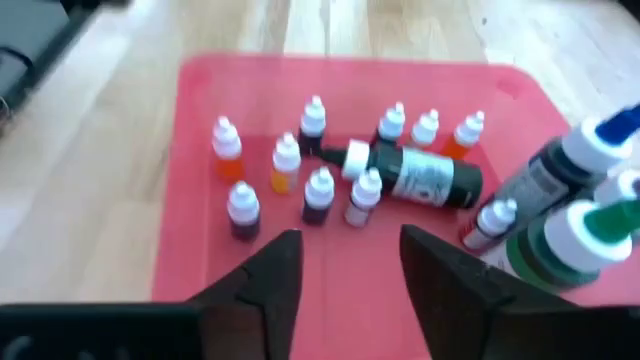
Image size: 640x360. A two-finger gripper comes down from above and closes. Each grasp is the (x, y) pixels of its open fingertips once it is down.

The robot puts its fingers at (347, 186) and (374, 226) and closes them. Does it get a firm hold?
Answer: Yes

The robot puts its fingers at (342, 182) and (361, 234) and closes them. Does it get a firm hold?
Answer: Yes

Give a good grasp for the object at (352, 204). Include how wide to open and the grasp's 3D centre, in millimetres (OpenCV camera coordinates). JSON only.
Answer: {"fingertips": [[340, 177], [382, 236]], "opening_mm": 49, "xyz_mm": [26, 17, 211]}

